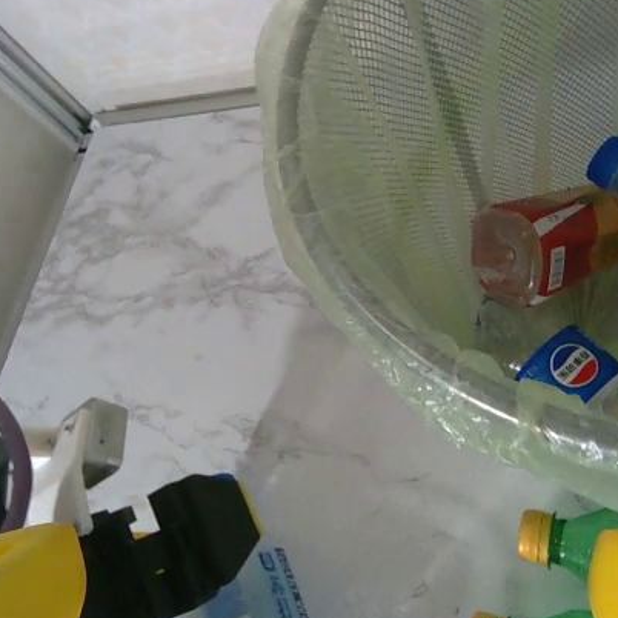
1. Compared with the spot now at the image centre, does the yellow cap seen at (537, 521) slip out of the picture later or earlier when the camera turns right?
later
2. To group a napkin with the yellow cap seen at (537, 521), which side of the photo, left or right, should it be placed on?
right
